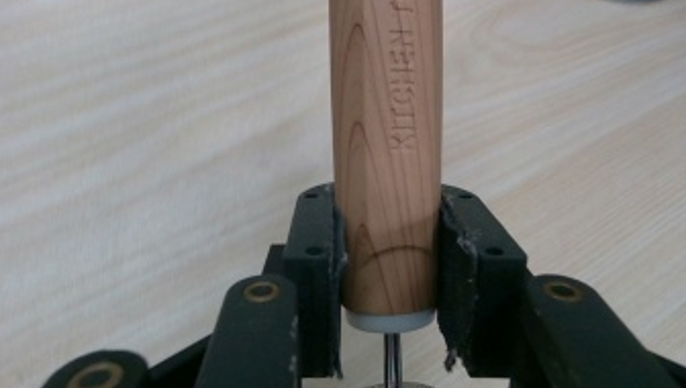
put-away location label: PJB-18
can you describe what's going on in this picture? a black two-sided gripper is closed around a wooden handle with letters pressed into it. the handle ends in a pale collar with a thin metal rod coming out of it. behind it all is a light surface with a wood-grain pattern.
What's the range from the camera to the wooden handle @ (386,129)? 90 millimeters
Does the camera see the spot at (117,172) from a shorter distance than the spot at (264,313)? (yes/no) no
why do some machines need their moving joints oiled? oil cuts down friction so the parts move smoothly and wear out more slowly.
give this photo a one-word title grip
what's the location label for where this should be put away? the put-away location label is PJB-18.
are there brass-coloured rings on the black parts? yes, around the holes
